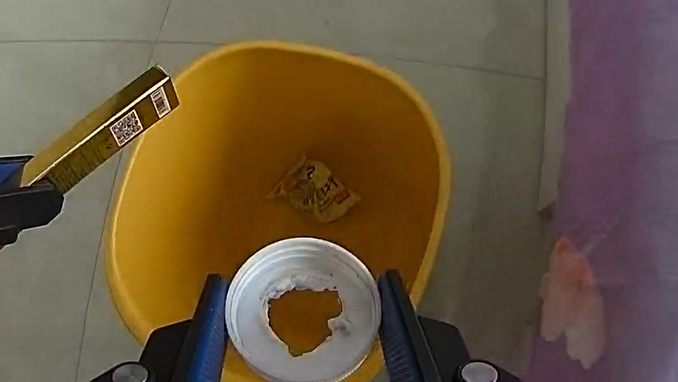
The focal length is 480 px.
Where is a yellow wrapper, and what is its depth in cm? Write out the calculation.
Pixel: (314, 192)
Edge pixels: (288, 171), (341, 217)
Size in pixels = √((341 - 288)² + (217 - 171)²) = 70 px
Physical size ≈ 7.4 cm
Distance from the camera = focal length · physical size / size in pixels = 480 · 7.4 / 70 = 50.7 cm
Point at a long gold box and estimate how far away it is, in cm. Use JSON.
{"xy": [108, 136], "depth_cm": 17.3}
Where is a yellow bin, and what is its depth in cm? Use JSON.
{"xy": [186, 151], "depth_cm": 37.4}
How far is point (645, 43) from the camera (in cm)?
19.6
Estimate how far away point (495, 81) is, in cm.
66.0
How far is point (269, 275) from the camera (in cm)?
12.6
